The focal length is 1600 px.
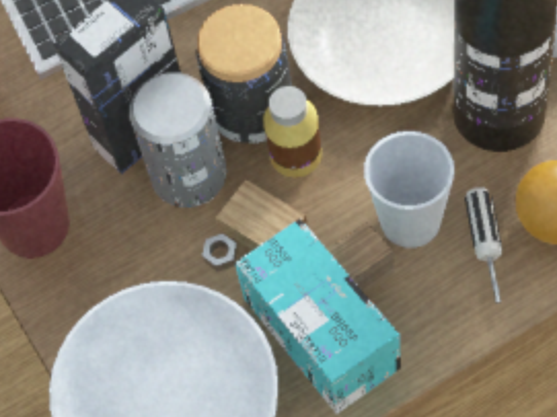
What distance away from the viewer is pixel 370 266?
1290 mm

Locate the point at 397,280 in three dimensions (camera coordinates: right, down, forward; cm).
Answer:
(9.6, 5.8, 132.8)

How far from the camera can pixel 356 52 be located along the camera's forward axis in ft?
4.67

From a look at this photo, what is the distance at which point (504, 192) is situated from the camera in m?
1.36

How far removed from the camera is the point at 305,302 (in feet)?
4.09

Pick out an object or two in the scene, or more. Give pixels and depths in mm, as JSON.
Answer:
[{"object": "bowl", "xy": [165, 393], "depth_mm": 1295}, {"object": "block", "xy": [255, 216], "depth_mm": 1339}]

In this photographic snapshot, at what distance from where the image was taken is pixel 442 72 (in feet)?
4.57

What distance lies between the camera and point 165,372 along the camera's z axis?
51.25 inches

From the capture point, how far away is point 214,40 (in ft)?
4.29

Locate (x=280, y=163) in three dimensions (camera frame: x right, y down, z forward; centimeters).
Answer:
(0.2, -3.8, 136.2)

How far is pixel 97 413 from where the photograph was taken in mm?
1276
